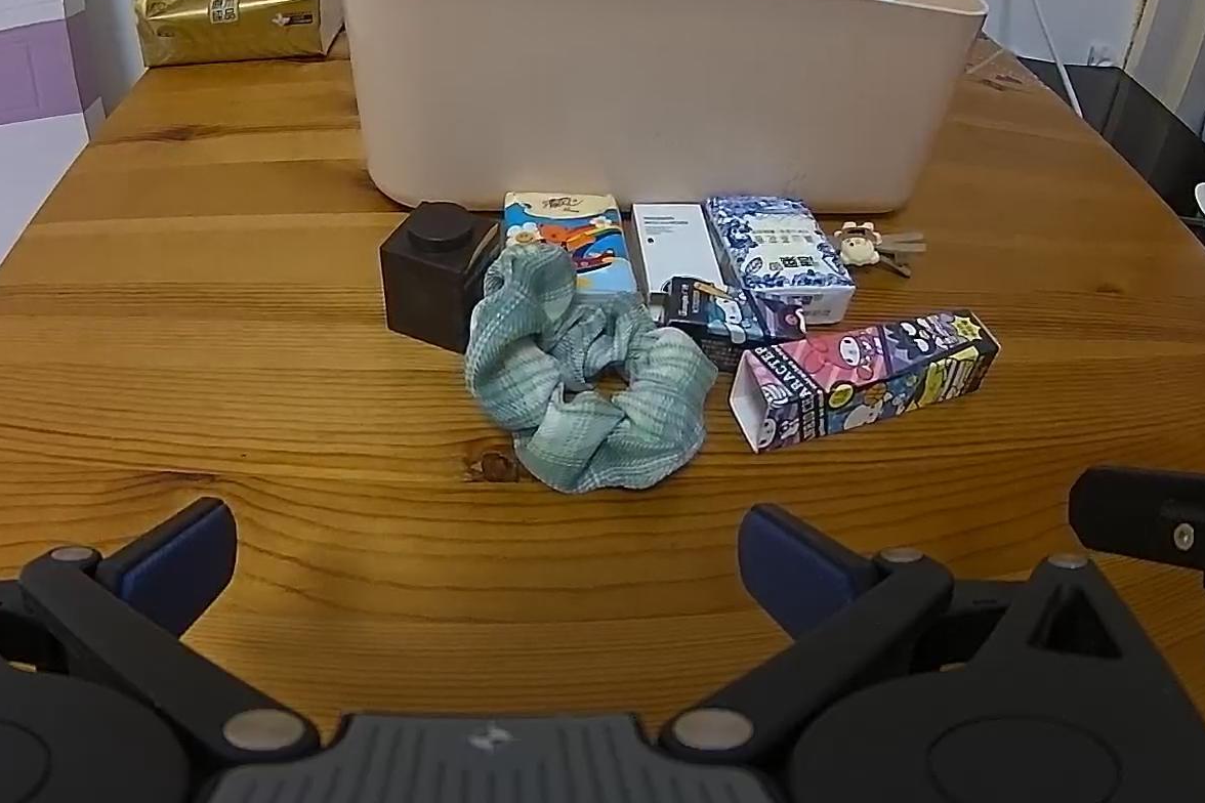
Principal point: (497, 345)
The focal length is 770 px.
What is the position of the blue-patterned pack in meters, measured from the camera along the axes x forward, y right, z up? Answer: (0.289, 0.115, 0.027)
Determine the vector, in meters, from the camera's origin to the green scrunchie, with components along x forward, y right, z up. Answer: (0.242, 0.016, -0.003)
